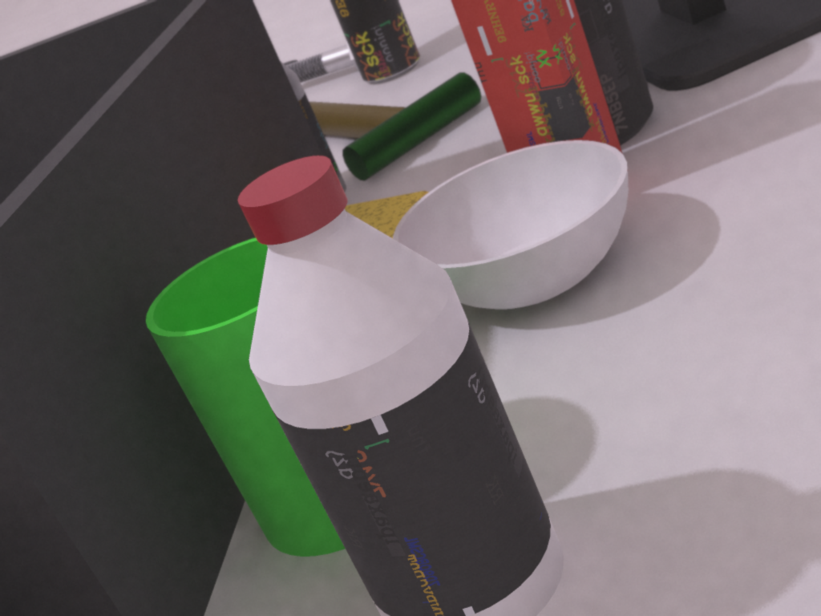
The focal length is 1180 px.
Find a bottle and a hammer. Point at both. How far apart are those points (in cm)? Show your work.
Bottle: at (393, 409), depth ≈ 34.8 cm
Hammer: at (394, 123), depth ≈ 80.9 cm
Gap in the image plane ≈ 15.7 cm
Depth gap = 80.9 - 34.8 = 46.1 cm
Distance = √(gap in the image plane² + depth gap²) = √(15.7² + 46.1²) = 48.7 cm
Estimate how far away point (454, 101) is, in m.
0.828
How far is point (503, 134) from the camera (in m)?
0.639
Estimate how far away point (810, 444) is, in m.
0.416
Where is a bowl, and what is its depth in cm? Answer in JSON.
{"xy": [520, 218], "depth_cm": 62.8}
